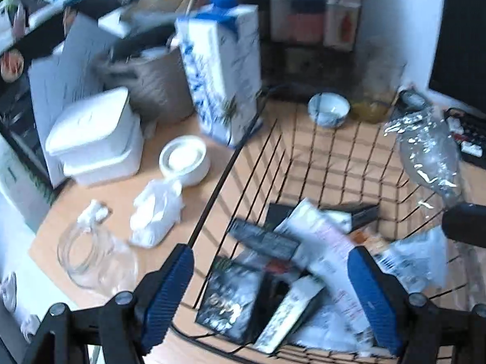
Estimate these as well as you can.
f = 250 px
Input: Give me the width of the small cup at 327,108, please. Report lengths in centimetres. Number only.
Output: 6.4
Input: What is the depth value of the small cup at 327,108 in centimetres? Number only.
Output: 38.6
Input: depth from camera for the basket at 293,159
Report lengths in centimetres. Number only.
Output: 36.1
